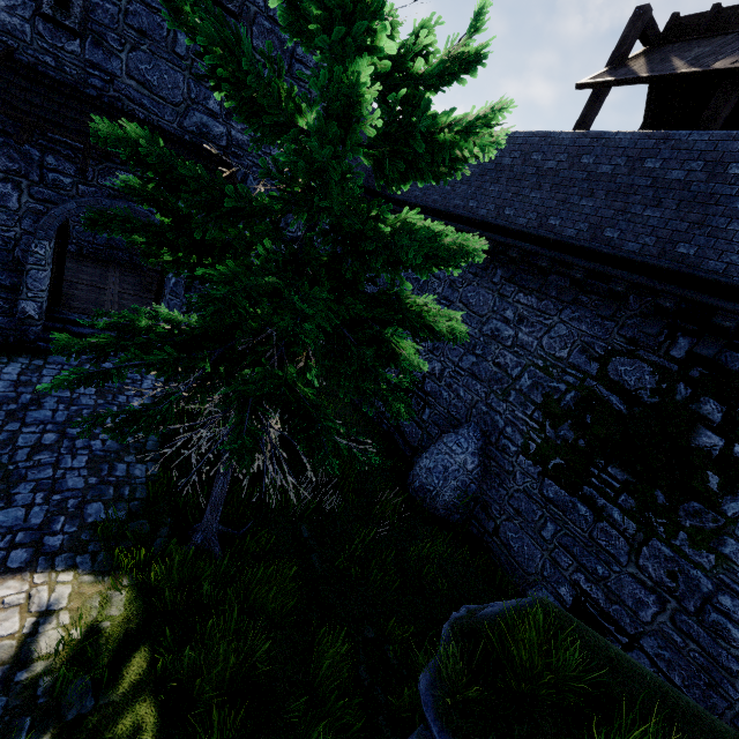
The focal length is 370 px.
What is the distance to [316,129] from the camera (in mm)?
2805

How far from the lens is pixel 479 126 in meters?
3.44

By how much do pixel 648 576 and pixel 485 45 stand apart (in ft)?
30.7

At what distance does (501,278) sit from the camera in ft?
36.0

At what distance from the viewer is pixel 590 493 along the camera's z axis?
836 cm

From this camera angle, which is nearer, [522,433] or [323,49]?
[323,49]

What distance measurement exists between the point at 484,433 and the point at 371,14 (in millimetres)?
9722

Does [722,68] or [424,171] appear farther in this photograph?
[722,68]

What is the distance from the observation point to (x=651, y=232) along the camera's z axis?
7656mm

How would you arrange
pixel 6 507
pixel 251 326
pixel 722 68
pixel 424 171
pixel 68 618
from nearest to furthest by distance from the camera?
pixel 424 171 → pixel 251 326 → pixel 68 618 → pixel 6 507 → pixel 722 68

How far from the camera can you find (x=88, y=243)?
52.9 ft

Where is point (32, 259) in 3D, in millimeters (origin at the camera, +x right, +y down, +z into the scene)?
(-8419, -2758, 9242)

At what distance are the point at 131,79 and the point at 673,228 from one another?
1243 centimetres

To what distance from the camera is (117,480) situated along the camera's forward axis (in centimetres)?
702

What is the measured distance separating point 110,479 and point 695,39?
16698 mm

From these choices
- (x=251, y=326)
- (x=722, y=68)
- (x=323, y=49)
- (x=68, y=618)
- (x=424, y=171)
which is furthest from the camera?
(x=722, y=68)

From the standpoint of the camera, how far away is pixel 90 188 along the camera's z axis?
30.5 feet

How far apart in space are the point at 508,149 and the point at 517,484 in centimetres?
951

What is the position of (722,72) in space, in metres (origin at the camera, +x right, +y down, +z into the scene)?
(6.79, -5.72, 7.11)

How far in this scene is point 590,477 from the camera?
8.41 metres

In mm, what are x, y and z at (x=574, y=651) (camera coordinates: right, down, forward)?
(2721, 3749, 4906)

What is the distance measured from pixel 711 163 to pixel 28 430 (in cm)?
1419

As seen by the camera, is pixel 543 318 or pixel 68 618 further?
pixel 543 318
